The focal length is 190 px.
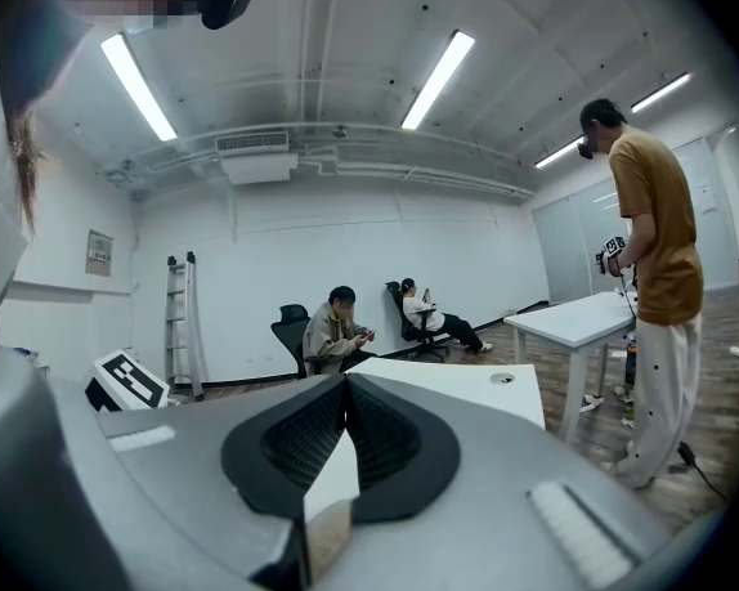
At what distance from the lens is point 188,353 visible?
5.346 feet

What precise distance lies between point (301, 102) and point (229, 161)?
1035 mm

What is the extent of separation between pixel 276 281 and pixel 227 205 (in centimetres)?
129.8

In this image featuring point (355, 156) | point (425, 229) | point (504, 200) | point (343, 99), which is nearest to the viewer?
point (343, 99)

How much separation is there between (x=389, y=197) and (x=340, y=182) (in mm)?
791

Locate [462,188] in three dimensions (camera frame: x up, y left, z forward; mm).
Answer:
(2022, -1853, 3300)

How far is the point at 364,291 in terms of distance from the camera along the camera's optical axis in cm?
261.2

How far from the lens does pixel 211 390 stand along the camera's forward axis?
187.3cm

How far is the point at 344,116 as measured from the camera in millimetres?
2013

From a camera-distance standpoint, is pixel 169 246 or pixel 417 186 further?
pixel 417 186

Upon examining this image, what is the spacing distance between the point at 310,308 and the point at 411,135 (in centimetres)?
293.1

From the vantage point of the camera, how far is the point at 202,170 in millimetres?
1804

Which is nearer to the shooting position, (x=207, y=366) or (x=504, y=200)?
(x=207, y=366)

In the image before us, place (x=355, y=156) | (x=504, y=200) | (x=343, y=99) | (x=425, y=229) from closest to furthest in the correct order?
(x=343, y=99), (x=355, y=156), (x=425, y=229), (x=504, y=200)

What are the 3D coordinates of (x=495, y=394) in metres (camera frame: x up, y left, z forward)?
(-0.233, -0.294, 0.398)

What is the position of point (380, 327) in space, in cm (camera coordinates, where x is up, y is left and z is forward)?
(-44.0, -15.2, 265.8)

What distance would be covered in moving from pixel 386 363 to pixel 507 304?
372.7 centimetres

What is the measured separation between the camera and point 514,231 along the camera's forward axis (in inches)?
143.20

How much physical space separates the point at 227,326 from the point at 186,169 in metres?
2.361

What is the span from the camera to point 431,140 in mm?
2502

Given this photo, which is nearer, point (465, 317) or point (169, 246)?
point (169, 246)

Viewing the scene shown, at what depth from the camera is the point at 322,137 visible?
1978 millimetres

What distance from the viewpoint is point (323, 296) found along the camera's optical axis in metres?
2.444
